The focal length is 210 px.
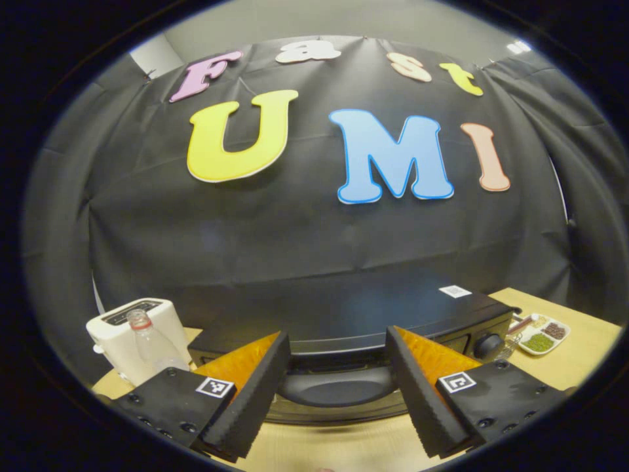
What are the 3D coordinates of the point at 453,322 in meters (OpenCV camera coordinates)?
(0.134, 0.096, 0.155)

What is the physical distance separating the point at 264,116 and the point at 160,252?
0.53 m

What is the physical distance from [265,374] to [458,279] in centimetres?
63.0

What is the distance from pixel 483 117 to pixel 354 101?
0.60 m

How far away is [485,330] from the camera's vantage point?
142 mm

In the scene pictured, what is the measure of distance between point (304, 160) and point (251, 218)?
8.40 inches

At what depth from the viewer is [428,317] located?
0.18 meters

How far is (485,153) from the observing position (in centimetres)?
51.6

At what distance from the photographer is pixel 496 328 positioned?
5.56 inches

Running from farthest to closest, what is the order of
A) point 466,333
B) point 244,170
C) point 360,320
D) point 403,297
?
point 244,170
point 403,297
point 360,320
point 466,333

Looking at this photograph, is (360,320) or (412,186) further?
(412,186)

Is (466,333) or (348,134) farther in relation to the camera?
(348,134)

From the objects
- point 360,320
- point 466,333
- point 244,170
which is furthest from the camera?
point 244,170

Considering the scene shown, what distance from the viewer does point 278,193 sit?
0.50 meters

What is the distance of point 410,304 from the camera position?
220 millimetres

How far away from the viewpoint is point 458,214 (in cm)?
50.6

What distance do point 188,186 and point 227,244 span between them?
0.718ft

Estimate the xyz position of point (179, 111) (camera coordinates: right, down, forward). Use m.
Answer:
(-0.490, -0.500, 0.495)

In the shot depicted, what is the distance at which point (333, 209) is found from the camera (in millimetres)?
504

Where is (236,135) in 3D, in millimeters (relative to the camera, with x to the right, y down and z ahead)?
(-228, -324, 503)

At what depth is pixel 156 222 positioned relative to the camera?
0.48m

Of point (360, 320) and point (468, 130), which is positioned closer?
point (360, 320)

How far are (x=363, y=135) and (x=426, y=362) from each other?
0.58 m
